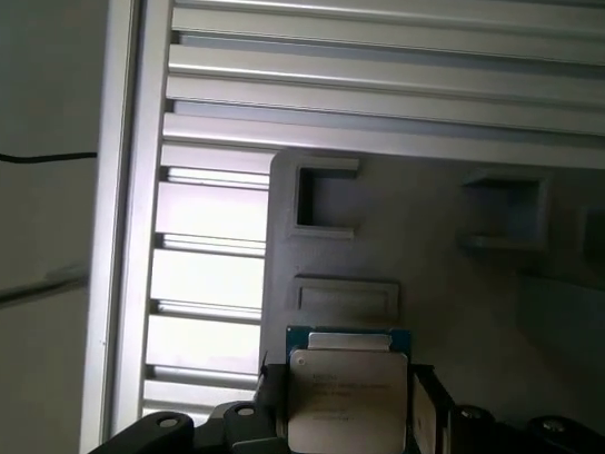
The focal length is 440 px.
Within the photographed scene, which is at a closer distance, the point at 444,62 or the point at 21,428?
the point at 444,62

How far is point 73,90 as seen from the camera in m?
1.125

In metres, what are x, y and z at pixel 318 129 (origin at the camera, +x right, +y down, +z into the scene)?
(0.009, -0.056, 0.256)

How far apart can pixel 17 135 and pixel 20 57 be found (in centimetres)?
19.5

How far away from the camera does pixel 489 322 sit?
24.5 cm

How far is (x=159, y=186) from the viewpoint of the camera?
0.262m

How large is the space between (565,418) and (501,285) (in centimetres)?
14.8

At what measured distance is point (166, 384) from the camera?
26.2 centimetres

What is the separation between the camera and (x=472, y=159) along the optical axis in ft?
0.824

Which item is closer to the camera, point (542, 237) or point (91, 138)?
point (542, 237)

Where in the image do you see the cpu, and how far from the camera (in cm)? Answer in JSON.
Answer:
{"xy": [348, 402], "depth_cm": 15.2}

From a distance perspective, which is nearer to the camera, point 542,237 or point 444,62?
point 542,237

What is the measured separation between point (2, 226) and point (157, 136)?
43.43 inches

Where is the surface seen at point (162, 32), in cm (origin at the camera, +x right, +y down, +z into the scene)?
(-8.1, -11.3, 26.1)

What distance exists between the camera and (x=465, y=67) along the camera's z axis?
0.253 metres

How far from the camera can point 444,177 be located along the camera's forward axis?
24.8 cm

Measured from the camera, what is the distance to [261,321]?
253mm

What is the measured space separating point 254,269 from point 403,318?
0.091 m
